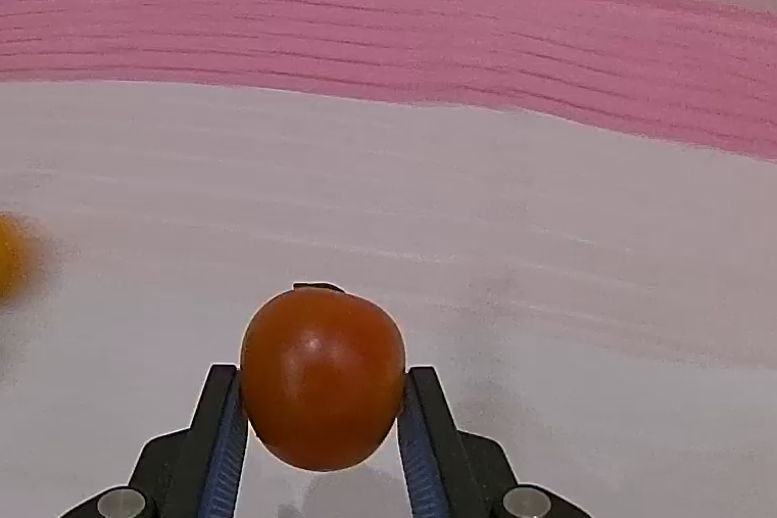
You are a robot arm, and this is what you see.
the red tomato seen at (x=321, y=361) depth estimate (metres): 0.105
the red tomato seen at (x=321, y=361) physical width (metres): 0.029
